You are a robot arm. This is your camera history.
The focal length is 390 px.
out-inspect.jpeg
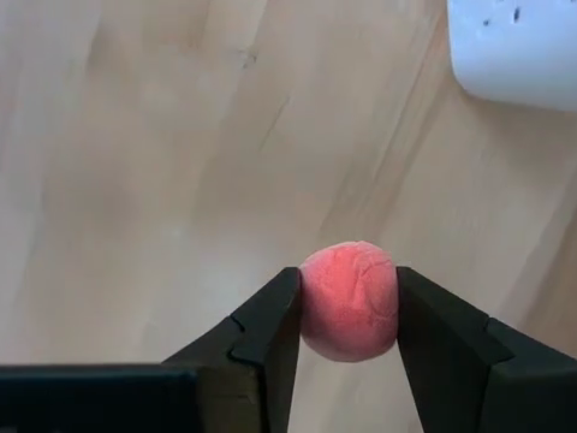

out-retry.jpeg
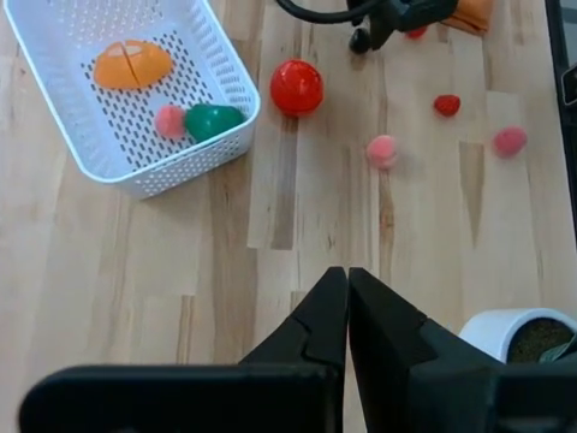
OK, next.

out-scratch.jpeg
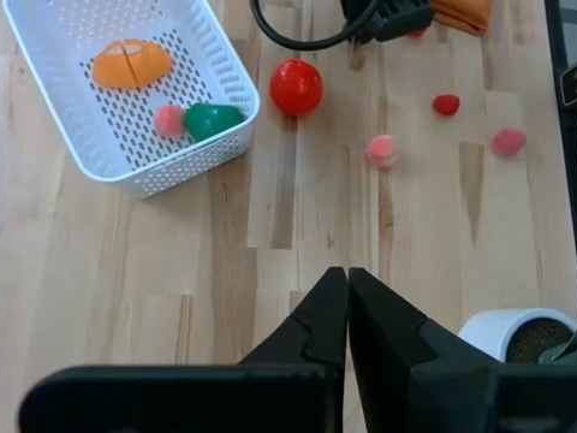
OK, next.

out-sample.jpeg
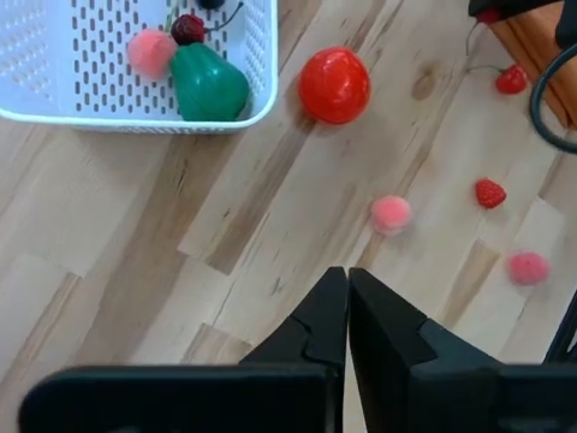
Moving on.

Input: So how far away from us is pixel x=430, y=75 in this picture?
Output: 334 millimetres
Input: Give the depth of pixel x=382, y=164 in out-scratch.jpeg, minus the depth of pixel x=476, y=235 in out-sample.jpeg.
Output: 53 millimetres
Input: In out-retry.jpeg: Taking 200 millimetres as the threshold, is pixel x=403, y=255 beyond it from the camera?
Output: yes
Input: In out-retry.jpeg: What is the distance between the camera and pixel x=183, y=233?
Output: 380 millimetres
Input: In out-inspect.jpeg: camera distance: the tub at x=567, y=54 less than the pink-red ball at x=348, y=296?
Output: yes
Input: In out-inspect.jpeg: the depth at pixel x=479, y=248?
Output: 153 millimetres
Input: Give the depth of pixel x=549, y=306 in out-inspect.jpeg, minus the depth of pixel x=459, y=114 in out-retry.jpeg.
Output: -271 millimetres
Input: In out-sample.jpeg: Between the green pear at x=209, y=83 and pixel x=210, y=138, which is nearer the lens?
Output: the green pear at x=209, y=83
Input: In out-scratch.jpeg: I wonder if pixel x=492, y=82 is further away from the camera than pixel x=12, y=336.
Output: yes
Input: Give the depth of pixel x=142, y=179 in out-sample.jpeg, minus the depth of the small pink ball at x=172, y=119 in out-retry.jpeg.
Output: -88 millimetres
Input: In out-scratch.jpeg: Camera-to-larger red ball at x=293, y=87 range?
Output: 385 millimetres
